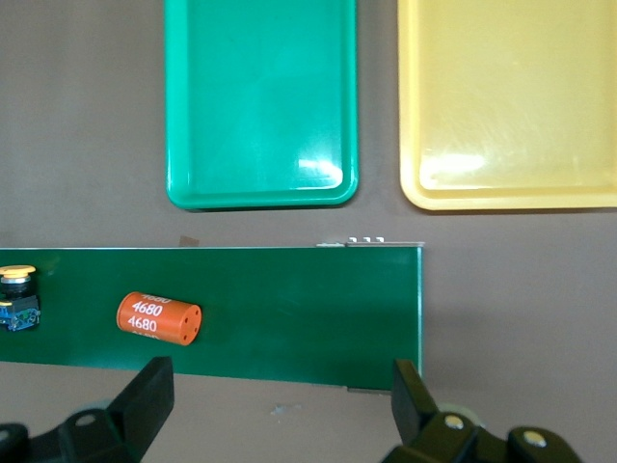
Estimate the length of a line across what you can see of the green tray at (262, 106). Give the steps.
True size ≈ 24.9 cm
Opposite edges: (167, 104), (356, 102)
Size in the image = sqrt((356 - 167)^2 + (104 - 102)^2) = 189 px
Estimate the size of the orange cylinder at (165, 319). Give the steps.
True size ≈ 9.4 cm
Opposite edges: (119, 308), (198, 327)
Size in the image = sqrt((198 - 119)^2 + (327 - 308)^2) = 81 px
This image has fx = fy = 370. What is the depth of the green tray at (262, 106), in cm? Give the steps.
Depth = focal length * true size / size in the image = 370 * 24.9 / 189 = 48.7 cm
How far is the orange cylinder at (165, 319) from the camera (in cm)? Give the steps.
Depth = focal length * true size / size in the image = 370 * 9.4 / 81 = 42.9 cm
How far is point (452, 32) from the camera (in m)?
0.437
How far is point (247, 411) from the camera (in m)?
0.492
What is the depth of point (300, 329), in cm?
40.7
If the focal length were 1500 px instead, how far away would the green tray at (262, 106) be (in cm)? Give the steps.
Depth = focal length * true size / size in the image = 1500 * 24.9 / 189 = 197.6 cm
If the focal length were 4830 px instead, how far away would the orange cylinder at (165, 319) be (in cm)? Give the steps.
Depth = focal length * true size / size in the image = 4830 * 9.4 / 81 = 560.5 cm
